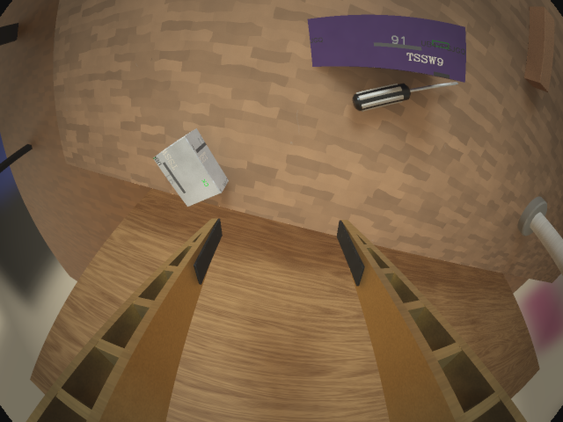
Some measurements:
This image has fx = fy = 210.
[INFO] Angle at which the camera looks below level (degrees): 52
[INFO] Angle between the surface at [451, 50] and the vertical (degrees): 66
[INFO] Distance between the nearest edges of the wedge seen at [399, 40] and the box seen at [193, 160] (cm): 13.9
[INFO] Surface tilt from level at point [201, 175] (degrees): 1
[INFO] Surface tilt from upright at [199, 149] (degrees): 1
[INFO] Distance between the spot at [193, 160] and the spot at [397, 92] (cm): 21.4
